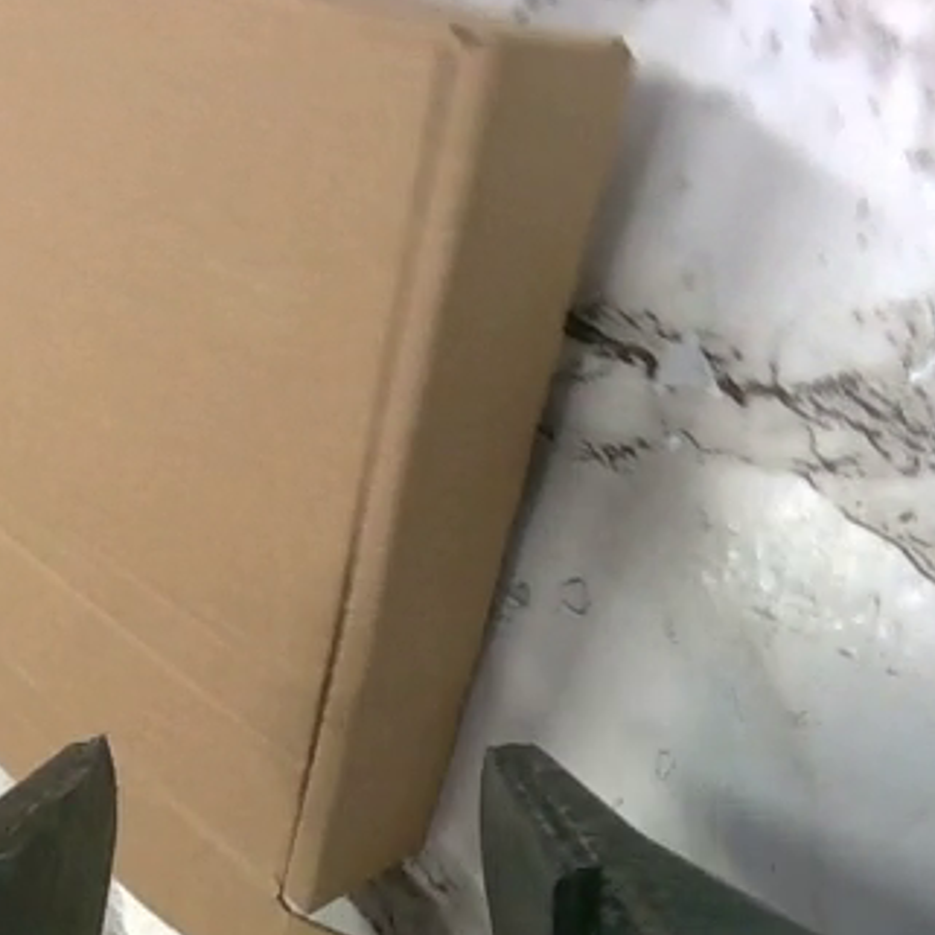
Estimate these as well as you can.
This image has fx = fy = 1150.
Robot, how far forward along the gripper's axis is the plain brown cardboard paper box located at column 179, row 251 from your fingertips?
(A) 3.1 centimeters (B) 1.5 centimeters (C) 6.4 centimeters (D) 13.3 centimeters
C
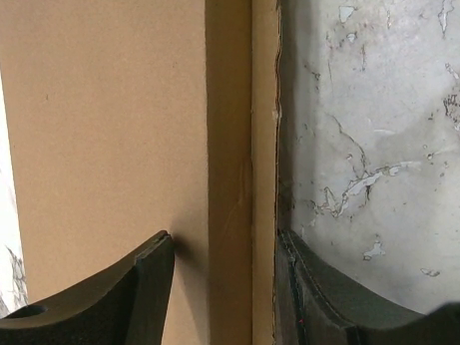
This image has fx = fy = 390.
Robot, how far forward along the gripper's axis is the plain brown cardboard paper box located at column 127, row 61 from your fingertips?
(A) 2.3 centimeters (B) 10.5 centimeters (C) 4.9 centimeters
C
